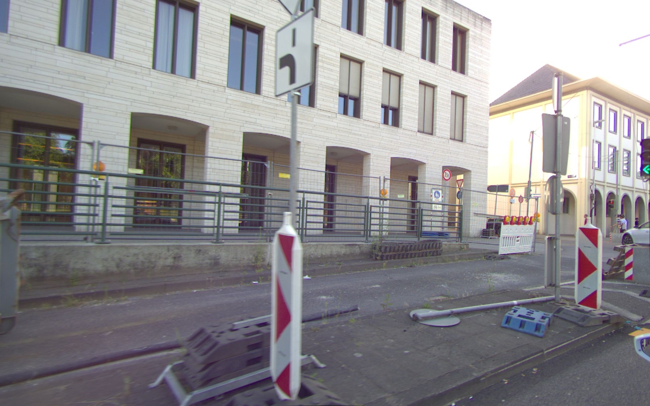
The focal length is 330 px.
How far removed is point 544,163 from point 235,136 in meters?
9.92

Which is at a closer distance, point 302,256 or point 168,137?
point 302,256

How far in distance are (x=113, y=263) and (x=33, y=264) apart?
1.08m

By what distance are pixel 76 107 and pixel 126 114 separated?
2.04 metres

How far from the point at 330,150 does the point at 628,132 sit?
98.6 ft

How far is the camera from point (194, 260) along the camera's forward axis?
21.6 ft

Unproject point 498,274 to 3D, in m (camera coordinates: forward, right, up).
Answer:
(7.56, 3.89, -1.51)

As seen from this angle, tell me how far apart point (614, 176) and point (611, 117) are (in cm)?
483

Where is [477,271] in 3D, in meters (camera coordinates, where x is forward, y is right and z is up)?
(7.87, 3.55, -1.50)

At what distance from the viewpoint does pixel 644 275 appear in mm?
7106

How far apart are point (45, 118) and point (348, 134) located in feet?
36.8

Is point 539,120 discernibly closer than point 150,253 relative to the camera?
Yes

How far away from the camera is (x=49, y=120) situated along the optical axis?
38.2 ft

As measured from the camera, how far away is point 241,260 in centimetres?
710

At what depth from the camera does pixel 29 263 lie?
17.2 ft

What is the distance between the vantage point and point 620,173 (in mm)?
28985

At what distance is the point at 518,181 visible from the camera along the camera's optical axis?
98.2 ft

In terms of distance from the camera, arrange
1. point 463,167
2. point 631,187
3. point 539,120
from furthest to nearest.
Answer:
point 631,187, point 463,167, point 539,120

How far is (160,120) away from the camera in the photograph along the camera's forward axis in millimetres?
12202

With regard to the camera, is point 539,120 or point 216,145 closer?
point 539,120

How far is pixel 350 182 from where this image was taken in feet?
60.2

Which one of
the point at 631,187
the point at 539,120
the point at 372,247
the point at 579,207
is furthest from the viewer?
the point at 631,187

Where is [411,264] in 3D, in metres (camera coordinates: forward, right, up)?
(8.54, 2.16, -1.46)
